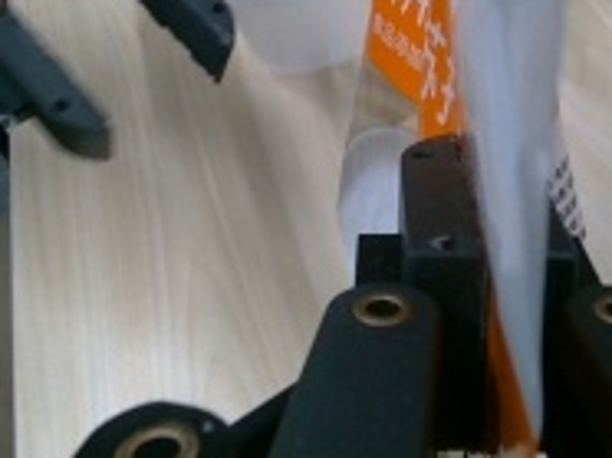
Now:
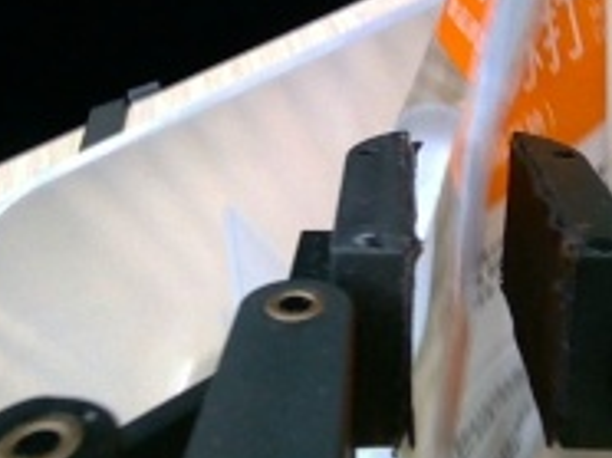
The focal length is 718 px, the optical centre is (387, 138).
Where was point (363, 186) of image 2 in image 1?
on the gripper
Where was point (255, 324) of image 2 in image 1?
on the gripper
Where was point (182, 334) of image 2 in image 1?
out of view
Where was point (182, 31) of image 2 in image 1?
out of view
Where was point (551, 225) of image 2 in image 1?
on the gripper
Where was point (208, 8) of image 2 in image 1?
out of view
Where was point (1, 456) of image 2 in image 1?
on the gripper
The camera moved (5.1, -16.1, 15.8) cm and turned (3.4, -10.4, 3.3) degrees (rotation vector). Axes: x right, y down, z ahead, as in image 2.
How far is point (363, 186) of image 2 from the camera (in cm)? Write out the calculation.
Same point in image 1: it moves with the camera, so can't triangulate
Depth by eye ≈ 8.9 cm
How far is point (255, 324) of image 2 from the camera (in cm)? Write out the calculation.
Same point in image 1: it moves with the camera, so can't triangulate
Depth by eye ≈ 6.7 cm
